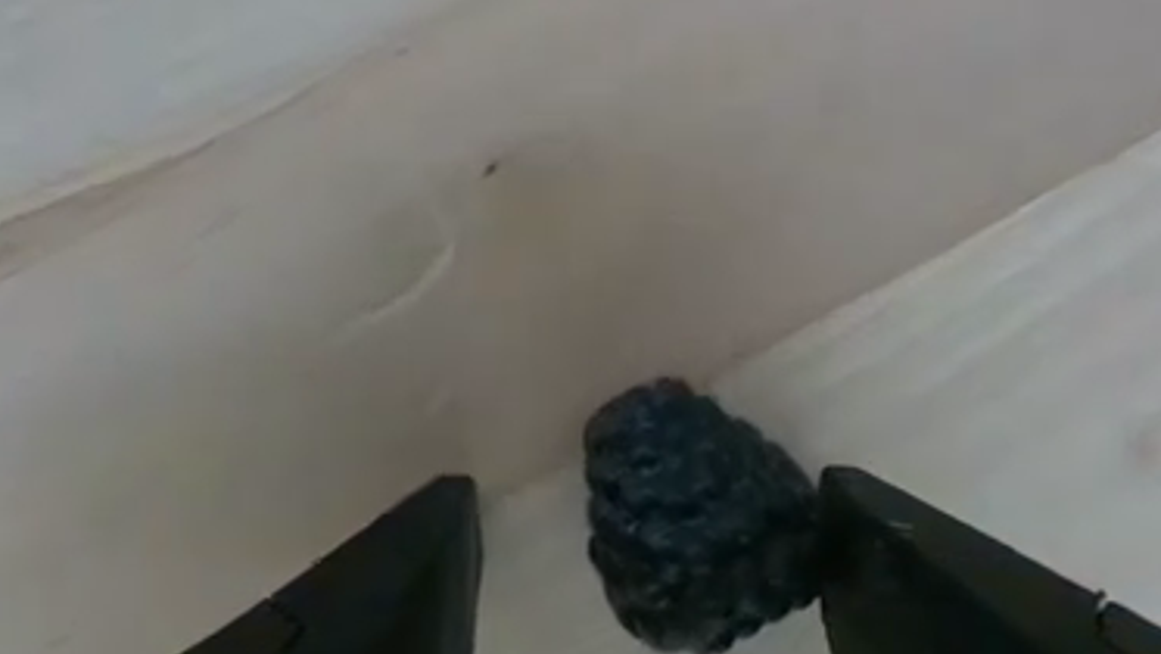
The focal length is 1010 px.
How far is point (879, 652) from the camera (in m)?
0.073
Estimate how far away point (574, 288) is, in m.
0.100
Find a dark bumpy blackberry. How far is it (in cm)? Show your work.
Location: (705, 515)
Edges: (590, 525), (819, 508)
Size in the image = √((819 − 590)² + (525 − 508)²) = 230 px
True size ≈ 2.2 cm
Depth = focal length × true size / size in the image = 1010 × 2.2 / 230 = 9.7 cm
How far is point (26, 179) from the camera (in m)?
0.094
